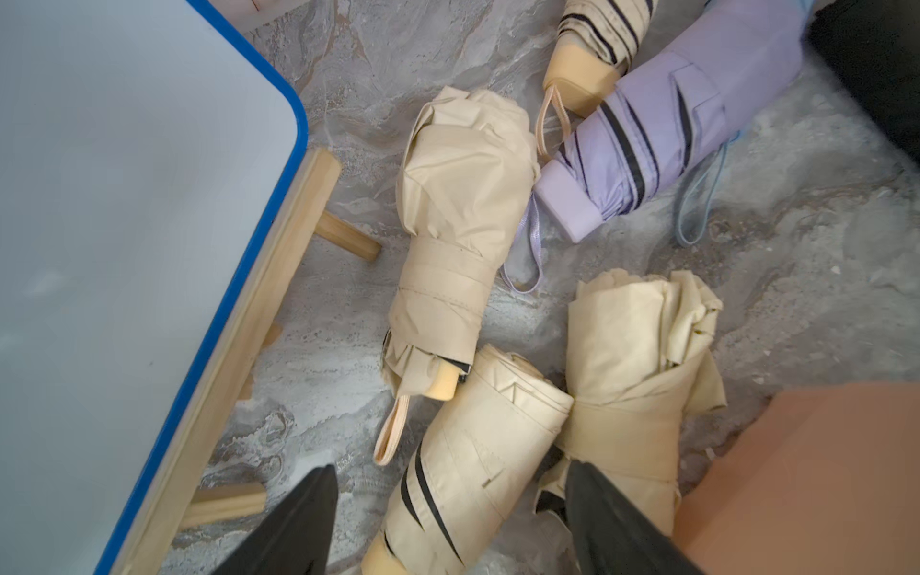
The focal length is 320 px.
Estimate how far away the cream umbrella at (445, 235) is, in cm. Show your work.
True span ≈ 17.0 cm
Endpoints: (391, 388), (496, 94)
Span in the image = √((496 − 391)² + (388 − 94)²) = 312 px
Depth = focal length × true span / span in the image = 320 × 17.0 / 312 = 17.4 cm
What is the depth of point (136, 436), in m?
0.135
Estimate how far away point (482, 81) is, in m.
0.253
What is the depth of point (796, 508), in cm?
15.1
